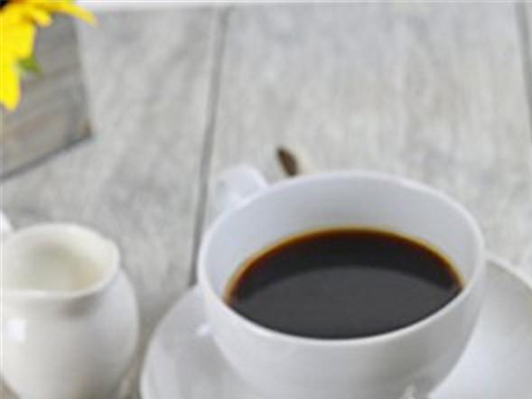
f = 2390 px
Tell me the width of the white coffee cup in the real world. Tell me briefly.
About 103 mm across.
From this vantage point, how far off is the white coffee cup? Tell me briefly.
814 mm, roughly.
